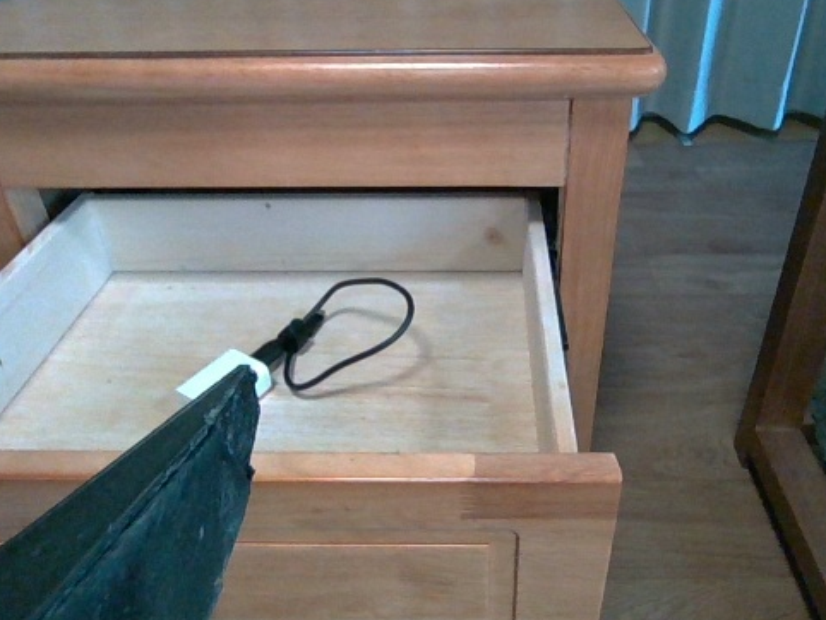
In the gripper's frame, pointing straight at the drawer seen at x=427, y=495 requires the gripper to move down.
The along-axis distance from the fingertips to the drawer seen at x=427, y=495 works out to 95 millimetres.
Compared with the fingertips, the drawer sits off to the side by 24 millimetres left.
